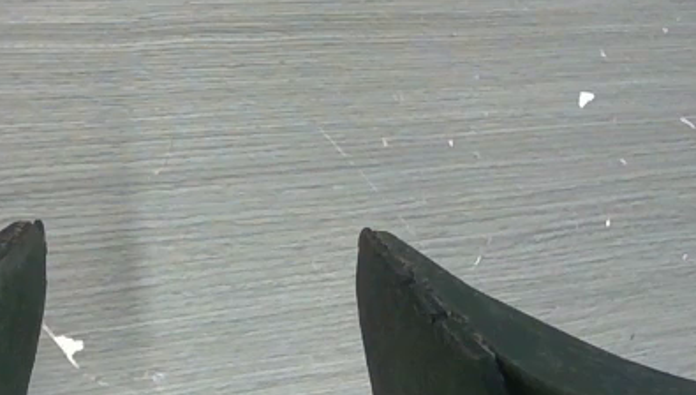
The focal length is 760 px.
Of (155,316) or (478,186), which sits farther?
(478,186)

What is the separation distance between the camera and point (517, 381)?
7.9 centimetres

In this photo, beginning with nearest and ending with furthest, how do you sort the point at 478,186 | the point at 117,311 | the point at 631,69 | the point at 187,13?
the point at 117,311, the point at 187,13, the point at 478,186, the point at 631,69

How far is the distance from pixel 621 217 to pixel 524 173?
0.059 metres

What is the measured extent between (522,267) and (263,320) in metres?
0.132

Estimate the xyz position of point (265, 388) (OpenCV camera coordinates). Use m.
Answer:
(-0.036, 0.081, 0.326)

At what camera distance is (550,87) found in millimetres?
400

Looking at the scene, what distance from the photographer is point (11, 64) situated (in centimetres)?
28.9

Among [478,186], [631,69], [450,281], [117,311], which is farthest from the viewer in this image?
[631,69]

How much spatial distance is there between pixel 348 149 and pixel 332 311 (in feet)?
0.238

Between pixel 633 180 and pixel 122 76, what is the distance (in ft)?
0.863

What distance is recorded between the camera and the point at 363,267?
147mm

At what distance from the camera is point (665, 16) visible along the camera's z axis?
1.426 feet

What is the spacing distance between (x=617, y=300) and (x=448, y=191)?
106mm

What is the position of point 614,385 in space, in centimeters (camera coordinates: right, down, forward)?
(2.4, 1.8, 7.8)

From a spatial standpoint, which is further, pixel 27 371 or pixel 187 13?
pixel 187 13

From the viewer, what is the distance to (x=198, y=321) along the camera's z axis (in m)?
0.315

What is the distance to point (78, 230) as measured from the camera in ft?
0.973

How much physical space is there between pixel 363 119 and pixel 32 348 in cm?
23.9

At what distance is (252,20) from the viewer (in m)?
0.335

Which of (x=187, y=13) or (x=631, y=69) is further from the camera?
(x=631, y=69)

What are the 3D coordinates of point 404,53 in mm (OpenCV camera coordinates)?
(25, -68, 366)

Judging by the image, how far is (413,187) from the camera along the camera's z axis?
0.363 meters
